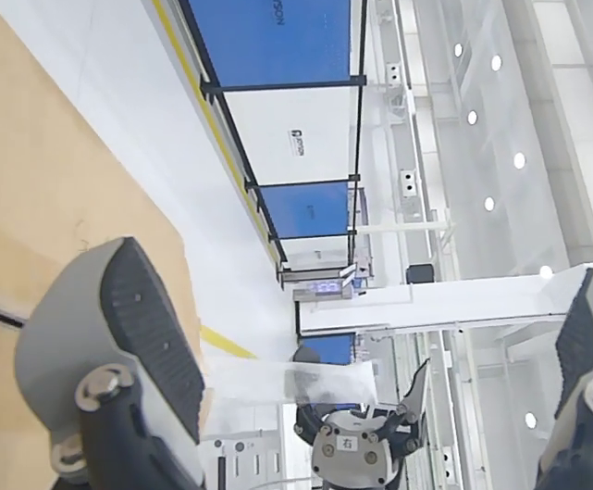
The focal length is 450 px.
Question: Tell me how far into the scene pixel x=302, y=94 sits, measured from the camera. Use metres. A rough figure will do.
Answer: It's about 3.32 m away.

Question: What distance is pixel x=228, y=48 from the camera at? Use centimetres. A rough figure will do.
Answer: Looks like 294 cm.

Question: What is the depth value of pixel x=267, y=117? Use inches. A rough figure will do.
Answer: Around 141 in.

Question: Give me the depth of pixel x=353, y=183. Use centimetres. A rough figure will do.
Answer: Roughly 458 cm from the viewpoint.

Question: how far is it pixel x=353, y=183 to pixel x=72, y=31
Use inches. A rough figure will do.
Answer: 126 in or so.

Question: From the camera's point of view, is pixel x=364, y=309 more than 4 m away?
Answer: yes

